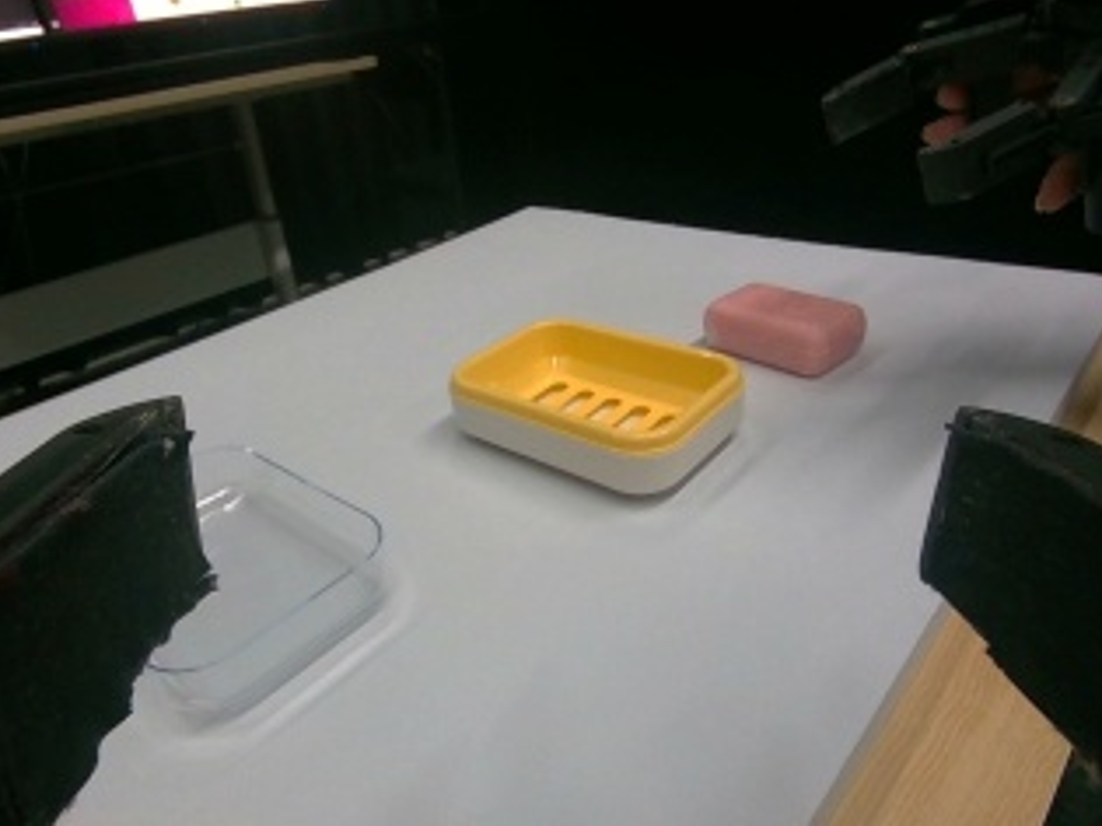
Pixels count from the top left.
(1) If I drew a straight line from the yellow soap dish at pixel [610, 400] to the pink soap bar at pixel [774, 327], how long would it be (centimeters)?
Solution: About 10.4 centimeters.
(2) Roughly how long would you say the pink soap bar is (centimeters)?
Solution: About 8.3 centimeters.
(3) Tell me the distance from the viewpoint to the pink soap bar. I need it in centimeters.
Solution: About 41.8 centimeters.
